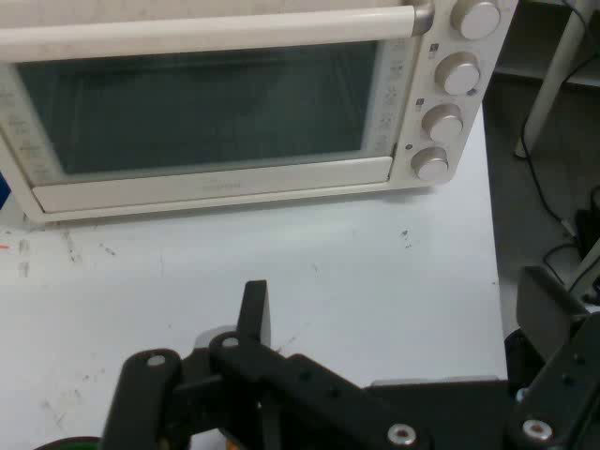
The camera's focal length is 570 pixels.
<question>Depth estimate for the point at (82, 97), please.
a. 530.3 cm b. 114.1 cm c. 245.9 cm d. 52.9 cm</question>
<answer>d</answer>
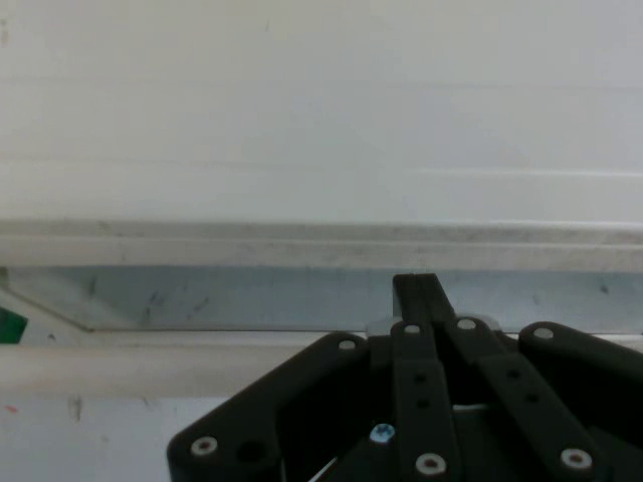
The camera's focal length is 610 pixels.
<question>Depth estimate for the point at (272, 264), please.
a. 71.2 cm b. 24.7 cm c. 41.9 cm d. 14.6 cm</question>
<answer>b</answer>
